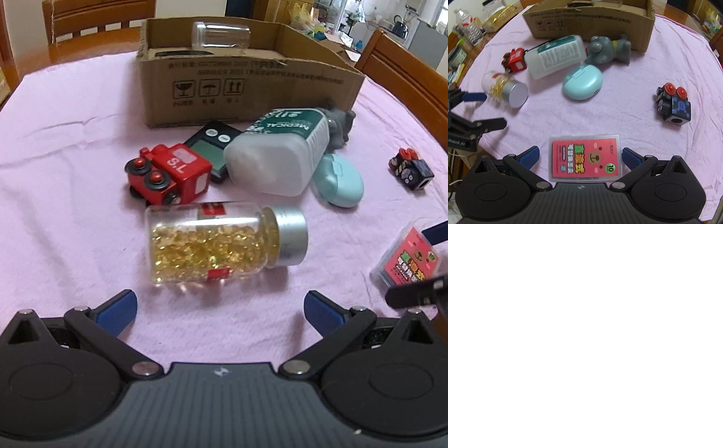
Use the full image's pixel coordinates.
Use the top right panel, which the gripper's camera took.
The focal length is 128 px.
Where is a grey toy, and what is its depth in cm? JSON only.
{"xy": [608, 50], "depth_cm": 16.5}
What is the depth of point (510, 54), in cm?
20.8
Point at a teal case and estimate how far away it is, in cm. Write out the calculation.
Position in the image: (583, 82)
Edge pixels: (566, 96), (598, 68)
Apparent size = sqrt((598 - 566)**2 + (96 - 68)**2) = 43 px
Actual size ~ 6.1 cm
Distance from the camera = focal length * actual size / apparent size = 128 * 6.1 / 43 = 18.2 cm
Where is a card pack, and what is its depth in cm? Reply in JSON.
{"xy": [585, 159], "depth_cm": 14.3}
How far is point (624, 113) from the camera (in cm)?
16.7
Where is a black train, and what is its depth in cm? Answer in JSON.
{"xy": [673, 106], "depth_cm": 13.3}
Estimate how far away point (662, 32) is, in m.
0.214
